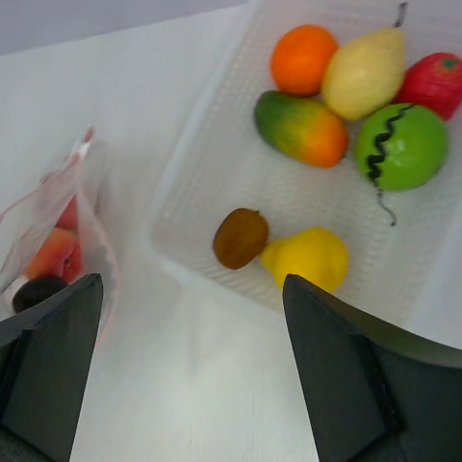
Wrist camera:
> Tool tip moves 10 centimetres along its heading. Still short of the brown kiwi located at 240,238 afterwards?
yes
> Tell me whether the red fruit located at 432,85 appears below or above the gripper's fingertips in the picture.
The red fruit located at 432,85 appears above the gripper's fingertips in the picture.
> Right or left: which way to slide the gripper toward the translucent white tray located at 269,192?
Right, judging by the image.
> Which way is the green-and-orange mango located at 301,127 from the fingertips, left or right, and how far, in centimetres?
Estimate: 11.4 centimetres right.
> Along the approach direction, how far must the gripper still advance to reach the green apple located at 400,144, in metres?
The green apple located at 400,144: 0.195 metres.
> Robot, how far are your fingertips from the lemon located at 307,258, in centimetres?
I'd put it at 22.9 centimetres.
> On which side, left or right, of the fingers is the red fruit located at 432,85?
For the red fruit located at 432,85, it's right.
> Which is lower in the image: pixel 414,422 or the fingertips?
In the image, pixel 414,422 appears lower than the fingertips.
